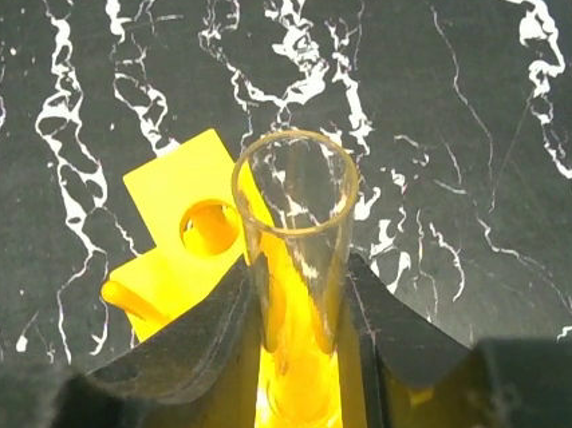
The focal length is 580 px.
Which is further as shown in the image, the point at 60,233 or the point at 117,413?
the point at 60,233

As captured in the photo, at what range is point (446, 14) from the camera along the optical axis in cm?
33.8

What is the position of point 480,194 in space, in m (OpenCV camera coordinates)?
(0.101, -0.010, 0.299)

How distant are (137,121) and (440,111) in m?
0.169

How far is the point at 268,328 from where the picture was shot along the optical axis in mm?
128

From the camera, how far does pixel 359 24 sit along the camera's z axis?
34.0cm

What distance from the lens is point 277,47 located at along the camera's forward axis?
13.32 inches

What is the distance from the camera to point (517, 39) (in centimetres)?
32.9

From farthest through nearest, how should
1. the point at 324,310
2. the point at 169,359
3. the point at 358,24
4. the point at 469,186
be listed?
the point at 358,24, the point at 469,186, the point at 324,310, the point at 169,359

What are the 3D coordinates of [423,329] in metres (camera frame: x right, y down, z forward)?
(0.022, 0.018, 0.092)

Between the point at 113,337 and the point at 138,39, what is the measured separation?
0.175 m

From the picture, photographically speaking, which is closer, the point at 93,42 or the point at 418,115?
the point at 418,115

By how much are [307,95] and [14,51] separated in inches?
7.11

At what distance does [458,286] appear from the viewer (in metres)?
0.284

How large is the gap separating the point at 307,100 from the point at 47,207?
0.499ft

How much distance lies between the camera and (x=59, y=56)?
0.347 meters

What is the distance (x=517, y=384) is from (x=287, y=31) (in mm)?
331

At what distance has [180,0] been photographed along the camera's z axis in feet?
1.165

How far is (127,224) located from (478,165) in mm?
188

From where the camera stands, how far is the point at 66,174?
0.320 m

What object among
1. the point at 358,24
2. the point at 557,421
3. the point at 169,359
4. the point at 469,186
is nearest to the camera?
the point at 557,421

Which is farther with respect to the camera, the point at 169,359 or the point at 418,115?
the point at 418,115

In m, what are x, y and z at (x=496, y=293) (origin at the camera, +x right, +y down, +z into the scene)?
(0.103, 0.039, 0.281)
